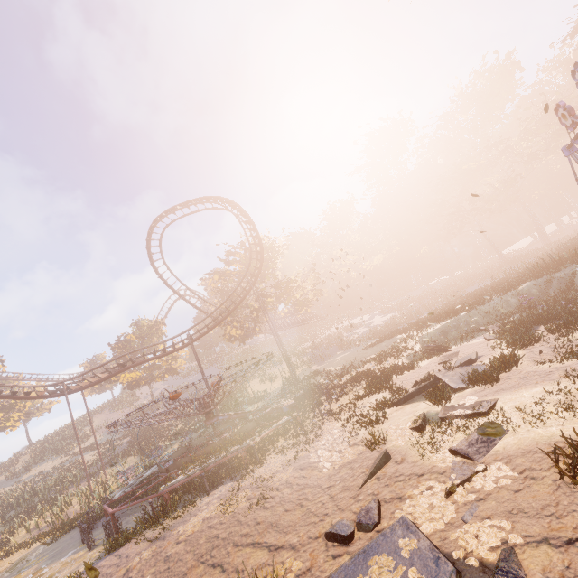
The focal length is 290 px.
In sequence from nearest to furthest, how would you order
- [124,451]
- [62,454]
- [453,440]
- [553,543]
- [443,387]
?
[553,543], [453,440], [443,387], [124,451], [62,454]

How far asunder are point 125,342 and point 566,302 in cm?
4861

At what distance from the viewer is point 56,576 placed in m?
10.3

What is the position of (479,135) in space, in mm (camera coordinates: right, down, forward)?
(37619, -30292, 57188)

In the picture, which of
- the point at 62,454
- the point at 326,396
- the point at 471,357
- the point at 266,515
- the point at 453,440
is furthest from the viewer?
the point at 62,454

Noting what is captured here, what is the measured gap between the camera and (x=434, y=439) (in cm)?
732

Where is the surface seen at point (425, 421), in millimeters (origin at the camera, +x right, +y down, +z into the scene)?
(3995, 3863, 8438)

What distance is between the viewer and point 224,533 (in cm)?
700

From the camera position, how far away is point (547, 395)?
6.67m

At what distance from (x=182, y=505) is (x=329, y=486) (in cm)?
608

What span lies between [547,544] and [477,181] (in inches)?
2576

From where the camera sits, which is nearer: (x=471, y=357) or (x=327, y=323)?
(x=471, y=357)

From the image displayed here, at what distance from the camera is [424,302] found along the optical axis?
5050cm

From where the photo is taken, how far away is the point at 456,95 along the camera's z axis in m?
56.8

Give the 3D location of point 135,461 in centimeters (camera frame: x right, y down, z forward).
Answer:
(-1587, 1782, 2978)

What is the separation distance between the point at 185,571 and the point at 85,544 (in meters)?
10.0

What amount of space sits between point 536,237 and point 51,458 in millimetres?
110648

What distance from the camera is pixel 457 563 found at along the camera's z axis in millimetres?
3838

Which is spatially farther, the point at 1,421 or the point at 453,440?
the point at 1,421

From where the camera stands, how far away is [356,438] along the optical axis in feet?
31.2

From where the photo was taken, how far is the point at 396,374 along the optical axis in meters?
15.4

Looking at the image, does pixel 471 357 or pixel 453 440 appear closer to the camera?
pixel 453 440

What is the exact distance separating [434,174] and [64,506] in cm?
7481
